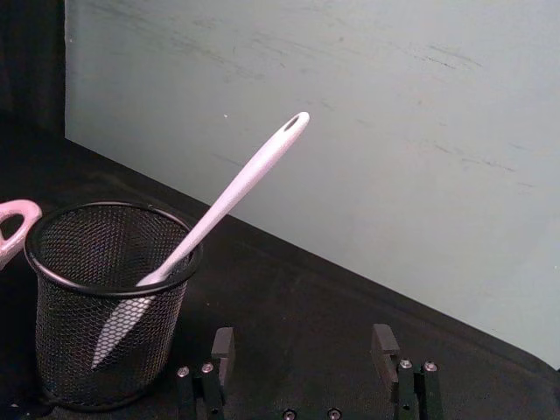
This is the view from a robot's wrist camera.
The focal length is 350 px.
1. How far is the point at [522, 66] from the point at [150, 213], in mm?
Best guess: 616 mm.
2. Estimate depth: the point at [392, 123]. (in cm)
Approximately 63.4 cm.
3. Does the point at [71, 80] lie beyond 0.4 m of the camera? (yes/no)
Yes
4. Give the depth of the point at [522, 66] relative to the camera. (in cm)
Around 54.5 cm.
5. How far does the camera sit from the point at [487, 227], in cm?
Roughly 64.8 cm from the viewpoint.
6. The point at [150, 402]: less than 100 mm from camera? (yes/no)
No
